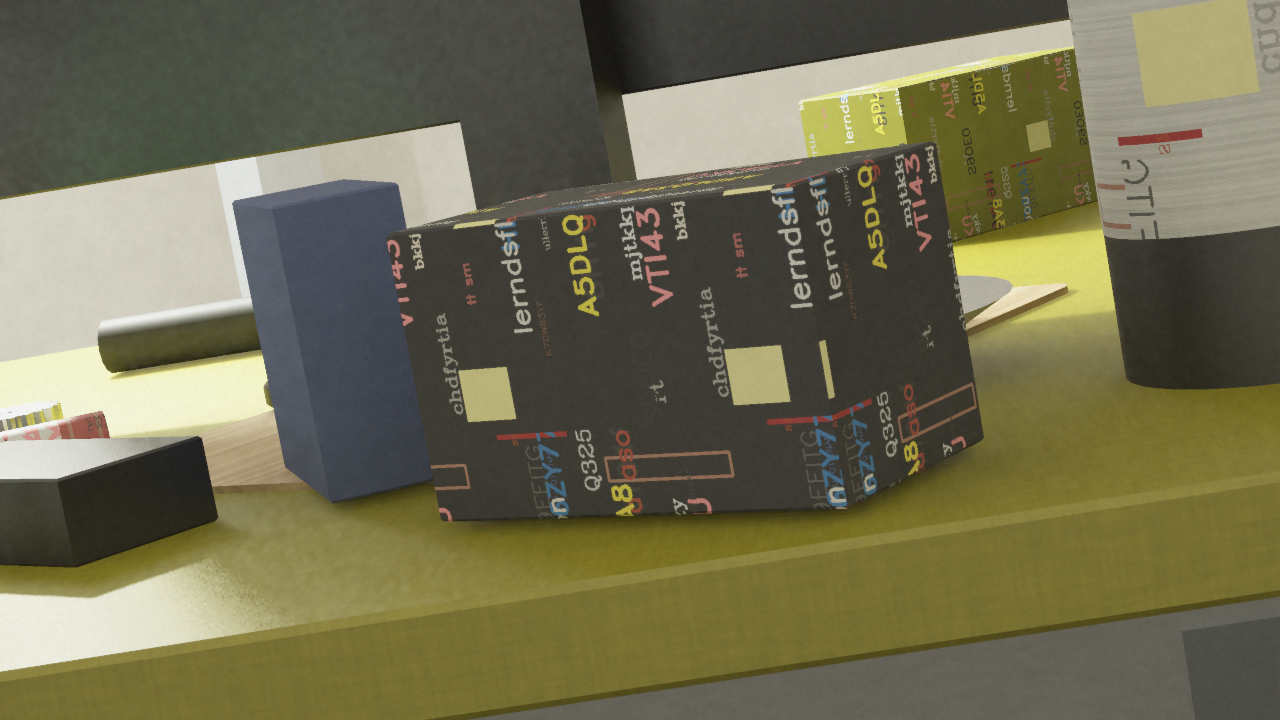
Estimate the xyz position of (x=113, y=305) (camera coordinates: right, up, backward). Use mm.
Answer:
(-904, 94, -4400)

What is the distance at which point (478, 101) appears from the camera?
937 millimetres

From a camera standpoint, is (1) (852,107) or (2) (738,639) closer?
(2) (738,639)

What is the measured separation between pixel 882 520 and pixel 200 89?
19.94 inches

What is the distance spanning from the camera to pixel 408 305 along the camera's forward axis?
0.646m

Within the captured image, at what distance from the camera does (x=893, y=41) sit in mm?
907

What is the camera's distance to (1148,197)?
66.1cm

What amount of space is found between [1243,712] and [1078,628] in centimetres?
121.1

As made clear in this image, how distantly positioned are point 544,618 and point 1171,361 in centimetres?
19.6

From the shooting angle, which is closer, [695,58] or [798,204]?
[798,204]

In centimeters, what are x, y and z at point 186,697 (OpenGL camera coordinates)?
(-10.3, -7.6, -58.0)

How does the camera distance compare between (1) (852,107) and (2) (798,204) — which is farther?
(1) (852,107)

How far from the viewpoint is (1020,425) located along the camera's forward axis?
2.159 ft

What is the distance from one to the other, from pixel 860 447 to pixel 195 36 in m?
0.493

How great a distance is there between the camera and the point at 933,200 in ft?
2.037

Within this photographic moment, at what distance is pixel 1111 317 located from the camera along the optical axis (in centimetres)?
81.1

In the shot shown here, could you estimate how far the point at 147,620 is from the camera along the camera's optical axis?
24.09 inches
